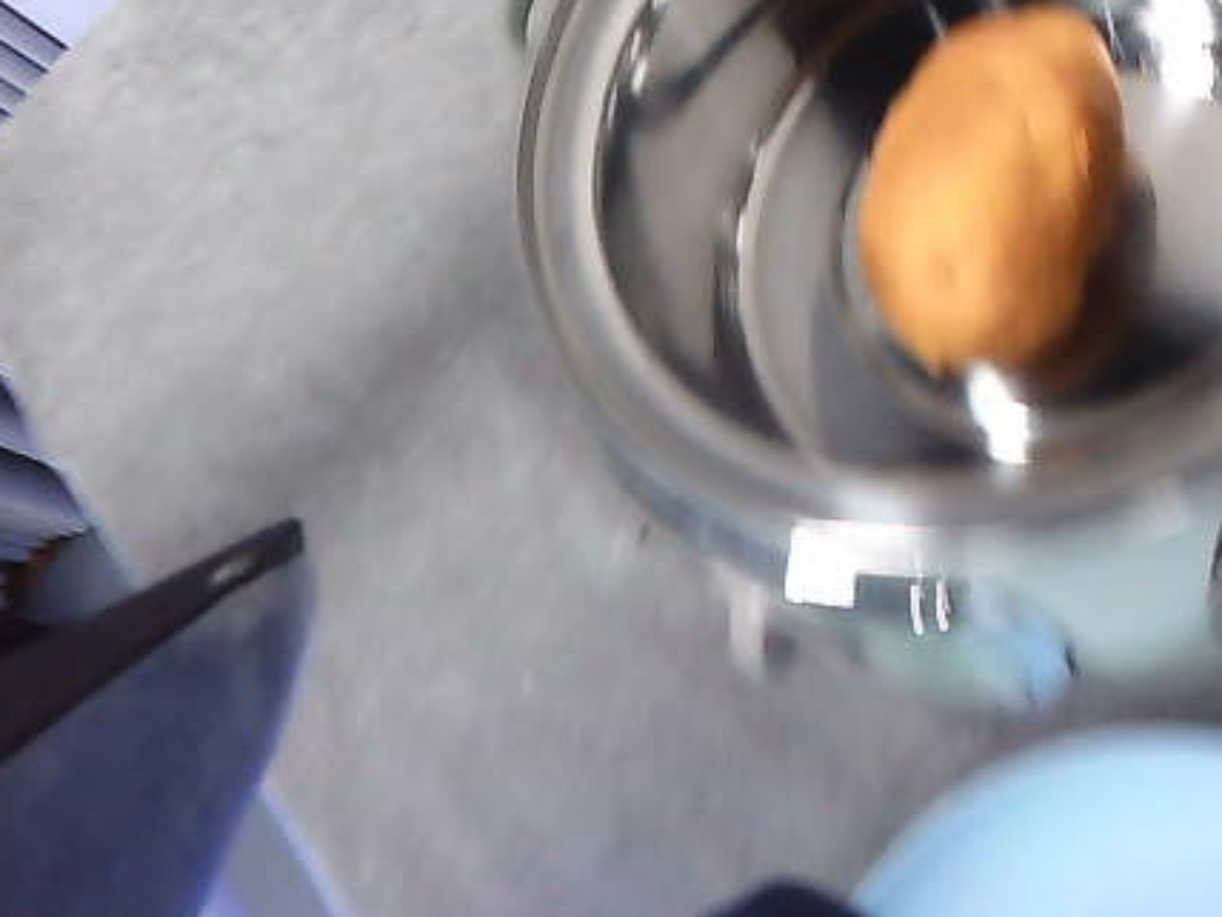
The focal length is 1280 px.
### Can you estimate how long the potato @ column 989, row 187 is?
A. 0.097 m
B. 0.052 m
A

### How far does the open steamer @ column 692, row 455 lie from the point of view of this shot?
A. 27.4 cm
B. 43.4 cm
A

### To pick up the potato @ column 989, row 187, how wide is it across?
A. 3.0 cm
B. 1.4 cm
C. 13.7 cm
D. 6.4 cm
D

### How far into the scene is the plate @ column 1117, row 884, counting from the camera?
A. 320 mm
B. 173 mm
A

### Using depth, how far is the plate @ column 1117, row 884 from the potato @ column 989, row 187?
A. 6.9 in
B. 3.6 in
A

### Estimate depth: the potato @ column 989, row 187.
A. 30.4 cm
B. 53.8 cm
A

